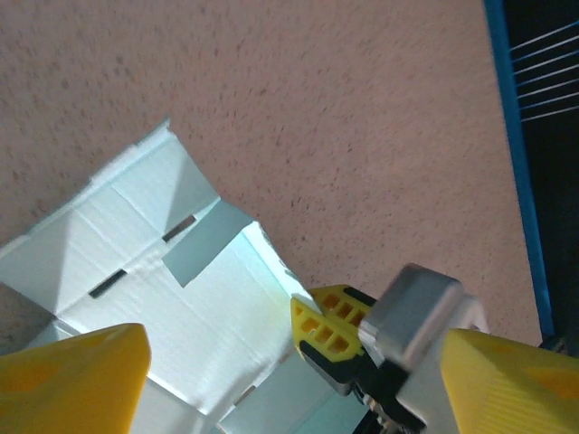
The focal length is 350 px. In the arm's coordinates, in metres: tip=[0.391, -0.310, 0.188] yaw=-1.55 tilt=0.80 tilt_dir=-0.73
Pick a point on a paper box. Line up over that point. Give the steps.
Paper box: pixel (147, 249)
Going straight down, the gripper lands at: (167, 292)
Error right in the image ≈ -0.013 m
Error up in the image ≈ 0.024 m
Image right, in the arm's axes = (cos(yaw), sin(yaw)) = (cos(-1.55), sin(-1.55)) = (0.021, -1.000)
Image up, in the arm's axes = (-sin(yaw), cos(yaw)) = (1.000, 0.021)
Move = error right × image right + error up × image up = -0.013 × (0.021, -1.000) + 0.024 × (1.000, 0.021) = (0.024, 0.014) m
New position = tip + move = (0.391, -0.310) + (0.024, 0.014) = (0.415, -0.296) m
Distance to move = √(0.024² + 0.014²) = 0.028 m
Lined up before moving (within 0.02 m)? 0.028 ≥ 0.02, so no
